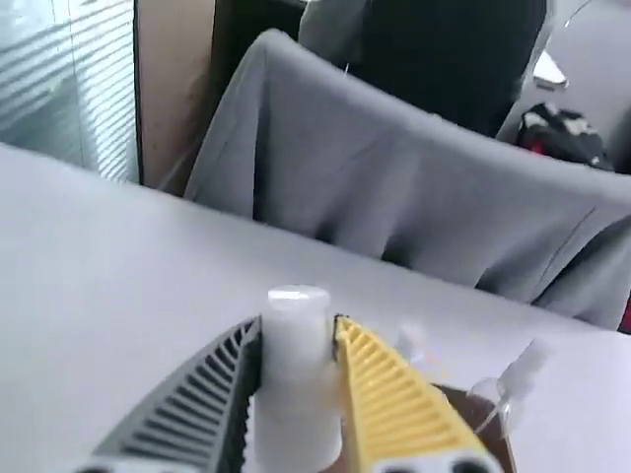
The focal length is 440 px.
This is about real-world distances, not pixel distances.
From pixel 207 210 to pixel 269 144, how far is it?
109 mm

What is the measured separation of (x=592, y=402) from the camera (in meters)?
0.443

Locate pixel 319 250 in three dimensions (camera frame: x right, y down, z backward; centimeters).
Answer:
(0.5, 1.4, -52.2)

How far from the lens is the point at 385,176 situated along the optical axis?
0.515m

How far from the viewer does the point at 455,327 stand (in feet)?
1.572

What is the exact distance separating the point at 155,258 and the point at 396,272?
0.269m

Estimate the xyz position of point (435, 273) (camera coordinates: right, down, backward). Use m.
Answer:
(0.148, 0.043, -0.551)

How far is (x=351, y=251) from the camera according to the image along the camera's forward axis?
21.45 inches

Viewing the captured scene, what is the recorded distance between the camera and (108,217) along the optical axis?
0.495m

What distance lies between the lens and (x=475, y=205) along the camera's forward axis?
517 millimetres

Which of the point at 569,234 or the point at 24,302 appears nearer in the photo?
the point at 24,302

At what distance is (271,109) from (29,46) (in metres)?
0.511

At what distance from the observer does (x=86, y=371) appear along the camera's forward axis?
0.370 metres

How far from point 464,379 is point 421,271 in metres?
0.158

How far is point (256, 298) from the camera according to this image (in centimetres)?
45.5

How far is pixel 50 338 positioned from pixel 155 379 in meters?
0.099

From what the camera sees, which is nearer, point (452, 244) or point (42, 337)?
point (42, 337)

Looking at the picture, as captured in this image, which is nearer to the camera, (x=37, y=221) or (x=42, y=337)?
(x=42, y=337)

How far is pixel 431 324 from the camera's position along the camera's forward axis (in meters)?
0.475

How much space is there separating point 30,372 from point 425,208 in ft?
1.401

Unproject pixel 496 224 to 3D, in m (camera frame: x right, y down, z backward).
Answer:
(0.212, -0.017, -0.524)
